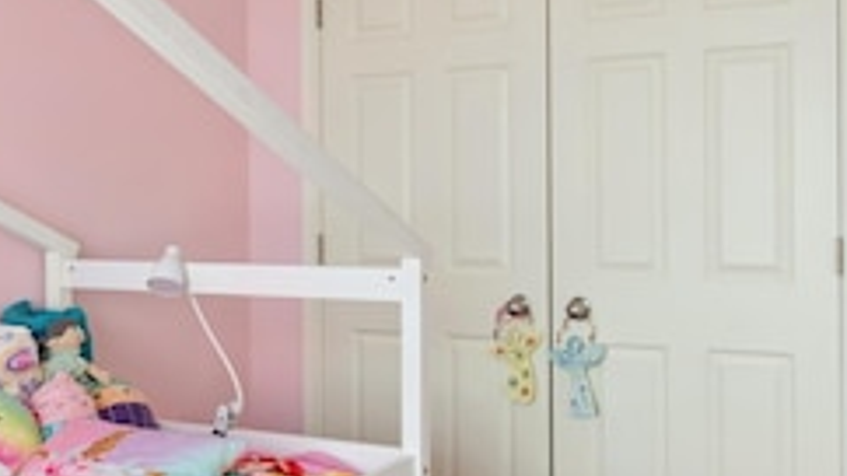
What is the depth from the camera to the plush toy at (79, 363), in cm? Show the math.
Edges: (3, 309), (158, 426)
True size across the view ≈ 42.2 cm
Size in pixels = √((158 - 3)² + (426 - 309)²) = 194 px
Focal length ≈ 1050 px
Depth = focal length × true size / size in pixels = 1050 × 42.2 / 194 = 228.4 cm
